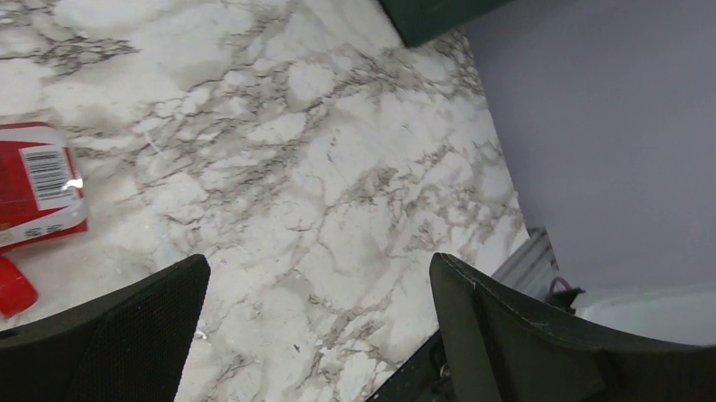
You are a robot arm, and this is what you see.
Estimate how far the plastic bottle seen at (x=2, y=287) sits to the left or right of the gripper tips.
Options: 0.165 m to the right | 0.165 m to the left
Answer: 0.165 m to the left
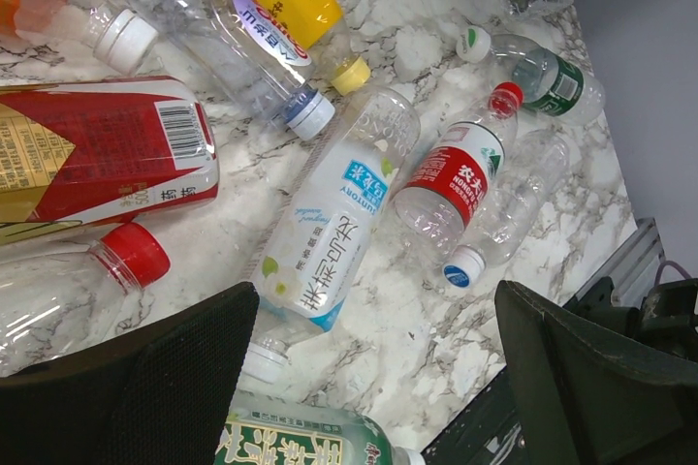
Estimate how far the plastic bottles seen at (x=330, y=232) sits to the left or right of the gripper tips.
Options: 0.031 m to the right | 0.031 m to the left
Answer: 0.031 m to the left
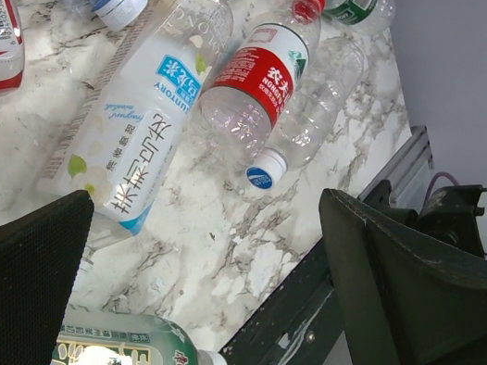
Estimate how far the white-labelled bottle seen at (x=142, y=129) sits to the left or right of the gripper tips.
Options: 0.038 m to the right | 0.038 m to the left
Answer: 0.038 m to the left
